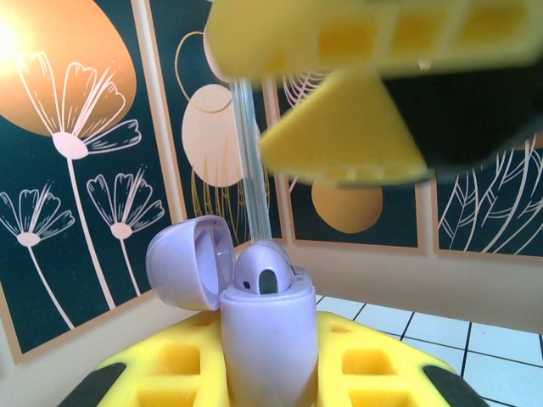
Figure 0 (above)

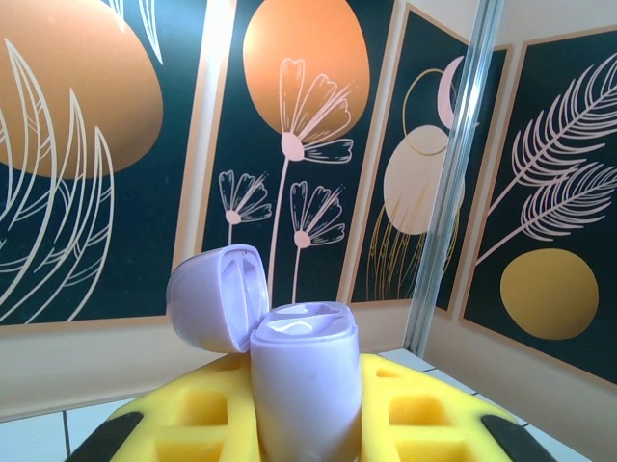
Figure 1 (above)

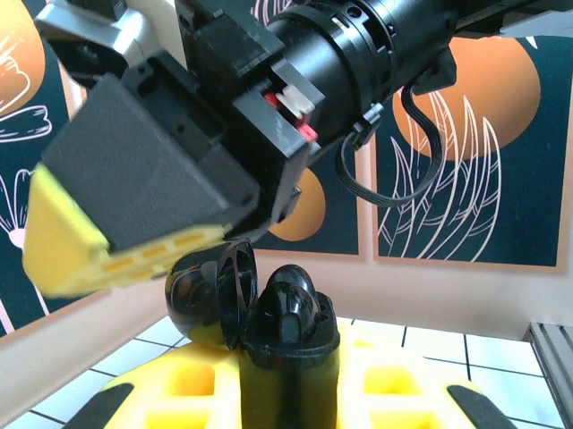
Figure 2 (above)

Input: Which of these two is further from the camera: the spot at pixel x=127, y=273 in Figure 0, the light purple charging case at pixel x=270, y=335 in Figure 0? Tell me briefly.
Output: It's the spot at pixel x=127, y=273 in Figure 0.
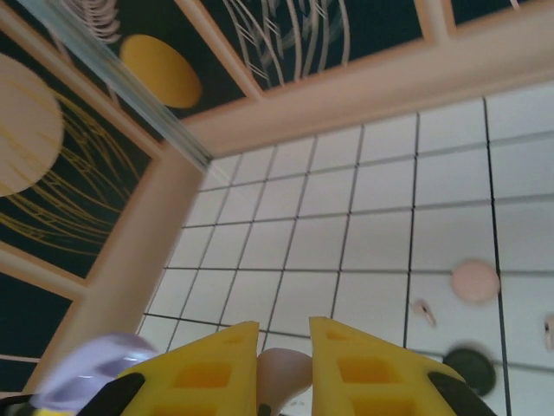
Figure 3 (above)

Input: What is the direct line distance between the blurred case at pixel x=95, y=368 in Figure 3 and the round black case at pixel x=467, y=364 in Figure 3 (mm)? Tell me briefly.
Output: My estimate is 356 mm.
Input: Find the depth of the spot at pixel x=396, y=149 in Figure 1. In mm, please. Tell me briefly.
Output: Somewhere near 810 mm.
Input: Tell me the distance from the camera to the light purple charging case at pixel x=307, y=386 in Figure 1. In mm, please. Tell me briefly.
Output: 64 mm or so.
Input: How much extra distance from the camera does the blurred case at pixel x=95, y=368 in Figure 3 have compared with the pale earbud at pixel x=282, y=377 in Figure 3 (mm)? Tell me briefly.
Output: Depth difference is 36 mm.
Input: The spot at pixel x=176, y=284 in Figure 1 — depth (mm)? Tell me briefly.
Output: About 77 mm.
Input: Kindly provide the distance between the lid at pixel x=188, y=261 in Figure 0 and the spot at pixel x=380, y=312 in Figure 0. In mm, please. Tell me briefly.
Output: It comes to 702 mm.
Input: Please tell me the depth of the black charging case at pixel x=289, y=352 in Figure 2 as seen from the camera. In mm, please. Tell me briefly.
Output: Maybe 66 mm.
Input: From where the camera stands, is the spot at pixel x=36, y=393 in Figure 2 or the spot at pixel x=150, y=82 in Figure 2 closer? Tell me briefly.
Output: It's the spot at pixel x=150, y=82 in Figure 2.
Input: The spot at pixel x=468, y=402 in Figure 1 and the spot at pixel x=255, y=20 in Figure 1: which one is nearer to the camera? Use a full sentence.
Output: It looks like the spot at pixel x=468, y=402 in Figure 1 is nearer.
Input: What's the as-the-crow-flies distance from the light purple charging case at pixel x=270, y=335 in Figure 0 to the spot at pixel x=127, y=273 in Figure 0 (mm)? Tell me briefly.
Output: Close to 641 mm.
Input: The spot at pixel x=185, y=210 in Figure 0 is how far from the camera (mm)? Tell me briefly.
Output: Estimated at 748 mm.
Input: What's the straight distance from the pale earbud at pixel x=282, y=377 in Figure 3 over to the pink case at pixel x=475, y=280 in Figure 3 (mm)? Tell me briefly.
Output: About 371 mm, straight-line.
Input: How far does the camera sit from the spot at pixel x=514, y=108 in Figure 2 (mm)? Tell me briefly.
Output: I'd estimate 586 mm.
